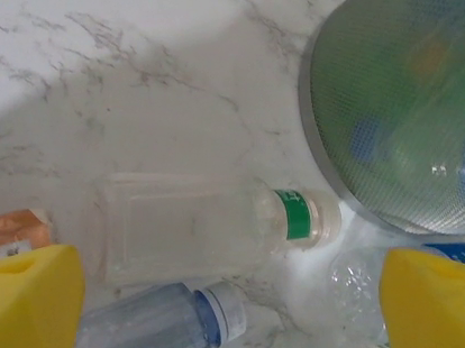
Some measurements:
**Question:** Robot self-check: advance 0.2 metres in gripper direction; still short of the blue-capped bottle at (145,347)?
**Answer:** nope

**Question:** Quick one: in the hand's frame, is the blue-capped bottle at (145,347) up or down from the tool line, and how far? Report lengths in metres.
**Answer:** 0.135 metres down

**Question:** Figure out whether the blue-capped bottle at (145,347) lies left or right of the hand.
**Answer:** left

